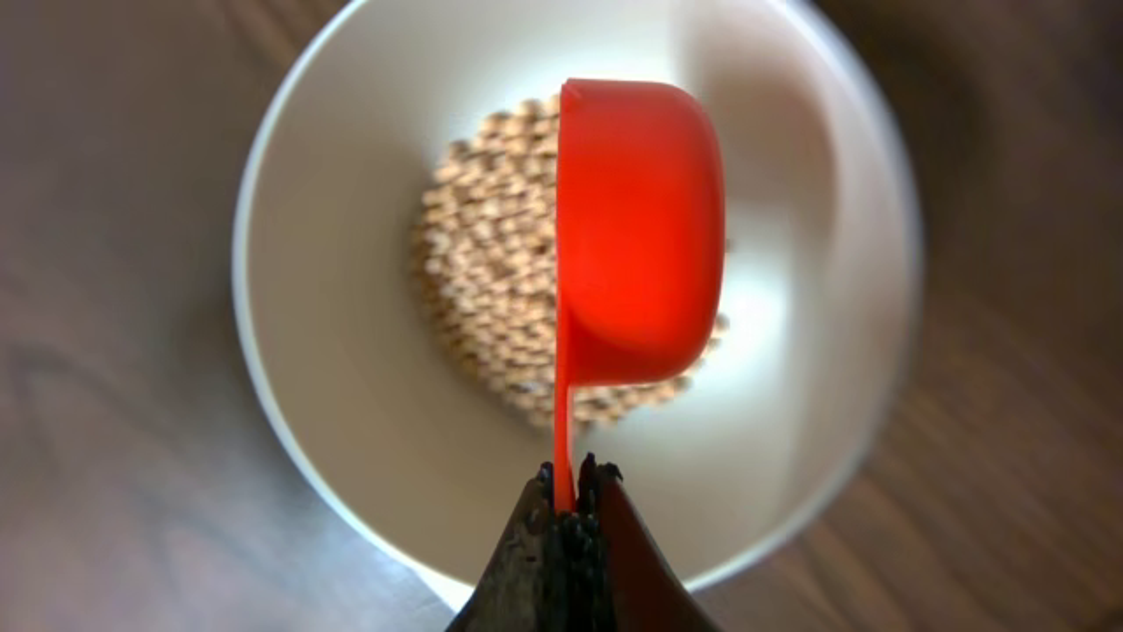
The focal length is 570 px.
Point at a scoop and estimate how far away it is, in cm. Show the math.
Location: (641, 195)
Edges: (559, 295), (717, 297)
Apparent size = √((717 - 559)² + (297 - 295)²) = 158 px
True size ≈ 2.7 cm
Depth = focal length × true size / apparent size = 570 × 2.7 / 158 = 9.7 cm
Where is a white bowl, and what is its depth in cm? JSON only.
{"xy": [414, 455], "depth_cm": 17.7}
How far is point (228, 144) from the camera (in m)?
0.266
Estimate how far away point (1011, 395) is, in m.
0.209
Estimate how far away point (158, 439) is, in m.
0.293
